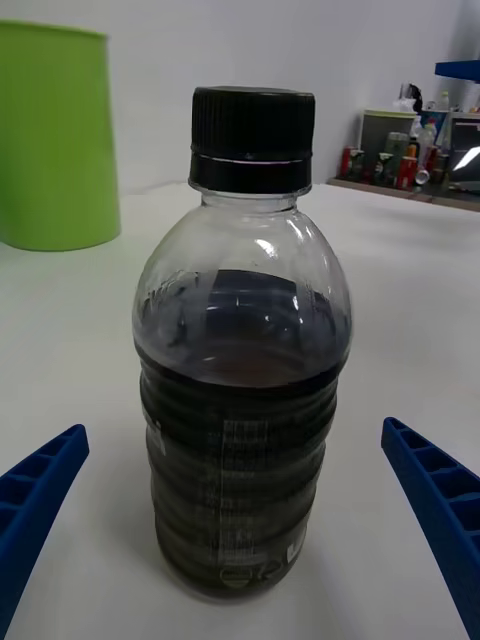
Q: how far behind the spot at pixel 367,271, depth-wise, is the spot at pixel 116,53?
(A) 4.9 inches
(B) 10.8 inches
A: A
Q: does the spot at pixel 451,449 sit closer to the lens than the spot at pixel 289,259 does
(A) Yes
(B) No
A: B
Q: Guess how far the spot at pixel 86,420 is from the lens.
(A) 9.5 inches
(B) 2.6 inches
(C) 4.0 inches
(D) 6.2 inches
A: A
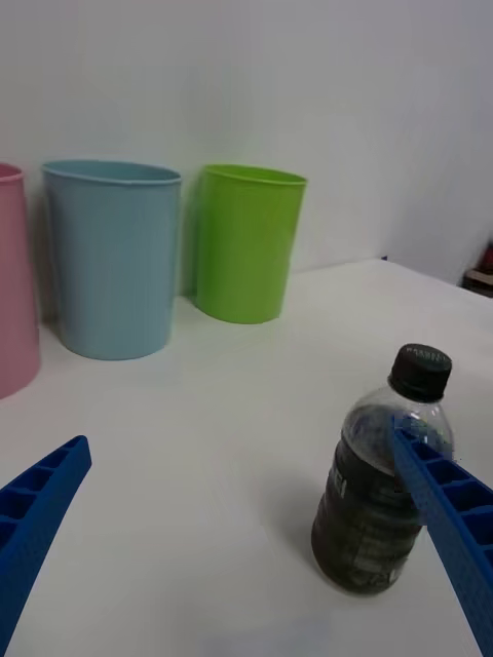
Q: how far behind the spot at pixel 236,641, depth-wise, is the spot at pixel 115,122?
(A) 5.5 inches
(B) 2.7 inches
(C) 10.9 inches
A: C
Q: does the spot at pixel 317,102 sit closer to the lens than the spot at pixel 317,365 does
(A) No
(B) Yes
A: A
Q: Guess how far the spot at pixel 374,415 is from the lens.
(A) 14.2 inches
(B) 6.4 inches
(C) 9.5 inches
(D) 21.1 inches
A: C
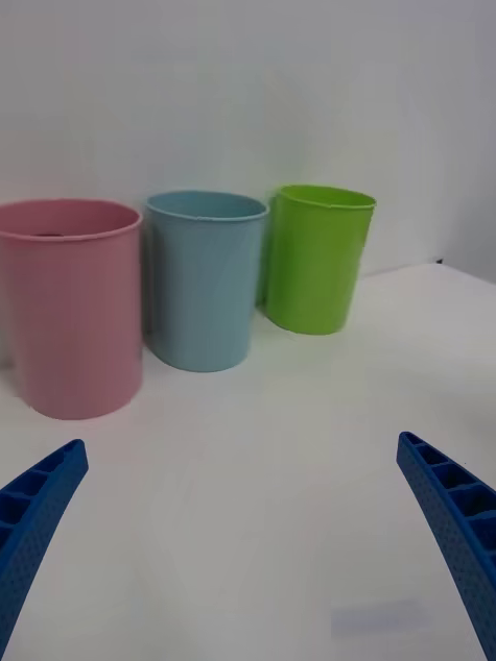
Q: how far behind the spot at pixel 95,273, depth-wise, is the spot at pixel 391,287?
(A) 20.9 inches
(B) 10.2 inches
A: A
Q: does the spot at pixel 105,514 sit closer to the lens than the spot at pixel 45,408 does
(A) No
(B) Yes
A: B
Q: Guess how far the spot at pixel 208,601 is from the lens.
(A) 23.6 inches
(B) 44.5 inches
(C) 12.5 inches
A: C
